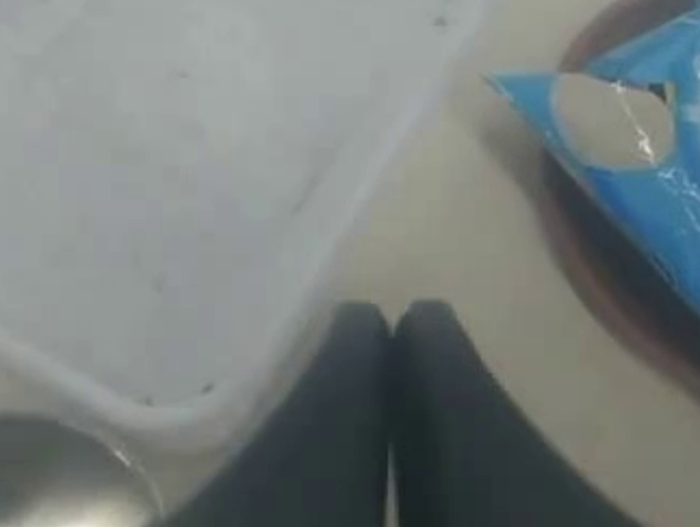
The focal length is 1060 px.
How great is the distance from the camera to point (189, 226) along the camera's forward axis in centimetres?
31.4

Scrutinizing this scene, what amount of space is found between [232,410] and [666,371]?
147 millimetres

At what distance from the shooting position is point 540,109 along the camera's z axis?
28.7cm

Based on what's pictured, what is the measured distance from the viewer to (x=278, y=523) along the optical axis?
0.075 m

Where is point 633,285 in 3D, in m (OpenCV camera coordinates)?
(0.078, 0.006, 0.295)

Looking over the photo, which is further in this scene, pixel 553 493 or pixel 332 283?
pixel 332 283

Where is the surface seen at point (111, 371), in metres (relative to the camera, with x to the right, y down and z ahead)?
(-0.064, 0.028, 0.299)

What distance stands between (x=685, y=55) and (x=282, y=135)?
0.399 ft

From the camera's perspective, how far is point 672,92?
0.921 ft

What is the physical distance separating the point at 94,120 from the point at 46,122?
0.014 m

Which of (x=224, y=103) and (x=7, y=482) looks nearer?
(x=7, y=482)

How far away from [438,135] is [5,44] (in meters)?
0.137

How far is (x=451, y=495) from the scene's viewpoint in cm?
7.9

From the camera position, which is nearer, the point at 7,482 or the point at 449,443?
the point at 449,443

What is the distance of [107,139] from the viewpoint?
32.2 cm

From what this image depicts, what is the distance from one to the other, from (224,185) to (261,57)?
0.150 feet

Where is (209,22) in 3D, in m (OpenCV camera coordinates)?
(-0.045, -0.077, 0.338)

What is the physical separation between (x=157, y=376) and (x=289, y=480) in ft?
0.734

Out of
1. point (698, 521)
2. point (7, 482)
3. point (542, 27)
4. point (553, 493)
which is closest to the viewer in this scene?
point (553, 493)

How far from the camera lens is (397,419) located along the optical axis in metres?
0.096

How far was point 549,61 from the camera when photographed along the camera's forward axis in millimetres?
350

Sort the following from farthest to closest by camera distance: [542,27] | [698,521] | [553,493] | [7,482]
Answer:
[542,27]
[698,521]
[7,482]
[553,493]

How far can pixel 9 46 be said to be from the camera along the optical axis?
0.326 metres
